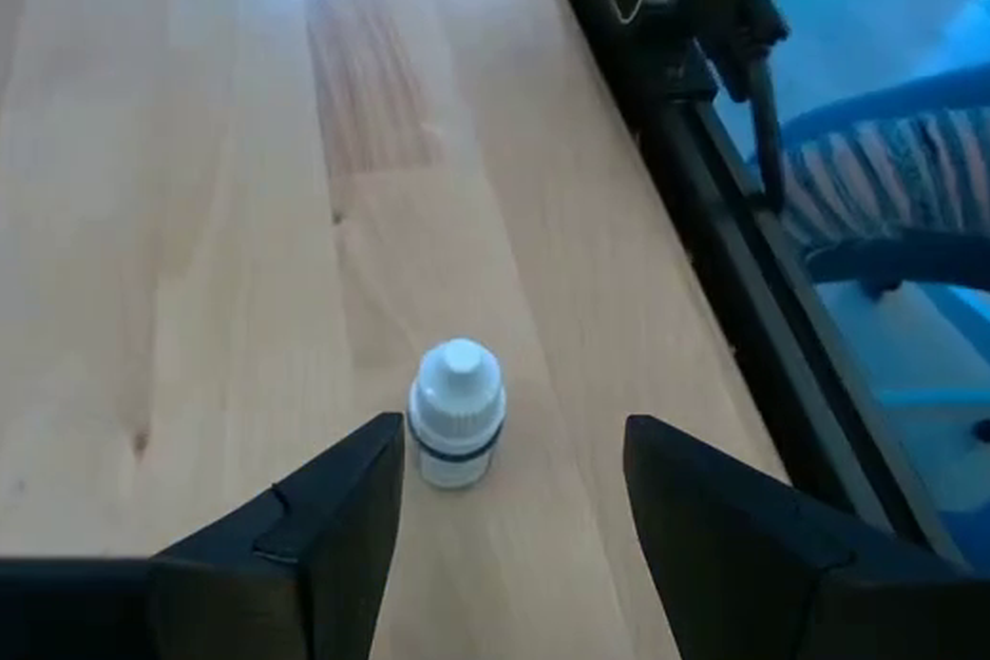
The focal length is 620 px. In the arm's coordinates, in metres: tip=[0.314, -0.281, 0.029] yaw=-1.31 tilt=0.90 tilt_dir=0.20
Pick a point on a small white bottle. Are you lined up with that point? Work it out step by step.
Small white bottle: at (456, 394)
Going straight down, the gripper lands at: (489, 498)
Error right in the image ~ -0.011 m
Error up in the image ~ 0.006 m
Image right, in the arm's axes = (cos(yaw), sin(yaw)) = (cos(-1.31), sin(-1.31)) = (0.258, -0.966)
Image up, in the arm's axes = (-sin(yaw), cos(yaw)) = (0.966, 0.258)
Move = error right * image right + error up * image up = -0.011 * (0.258, -0.966) + 0.006 * (0.966, 0.258) = (0.003, 0.012) m
Target = tip + move = (0.314, -0.281) + (0.003, 0.012) = (0.317, -0.269) m
Length of the move = sqrt(0.003**2 + 0.012**2) = 0.012 m
Lined up (within 0.02 m)? 0.012 < 0.02, so yes
